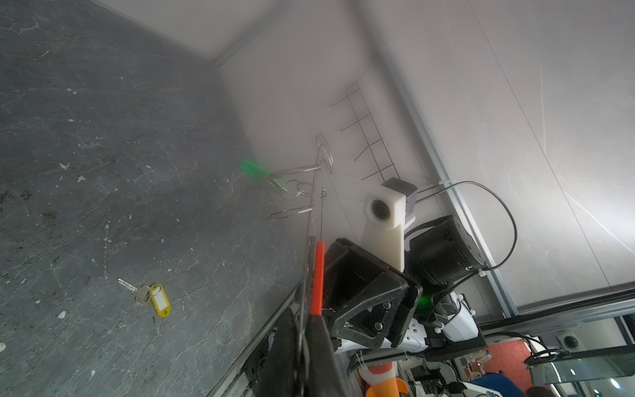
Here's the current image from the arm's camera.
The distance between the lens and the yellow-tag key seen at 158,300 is 38 cm.
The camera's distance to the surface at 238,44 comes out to 81 cm.
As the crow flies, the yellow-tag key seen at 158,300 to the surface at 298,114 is 62 cm.
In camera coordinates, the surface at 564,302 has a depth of 67 cm.
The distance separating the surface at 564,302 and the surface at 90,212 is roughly 99 cm.
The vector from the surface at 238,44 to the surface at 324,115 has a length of 36 cm.
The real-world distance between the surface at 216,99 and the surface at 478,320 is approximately 93 cm.
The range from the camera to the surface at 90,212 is 34 cm.
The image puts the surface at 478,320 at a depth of 74 cm.
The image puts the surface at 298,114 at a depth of 82 cm.
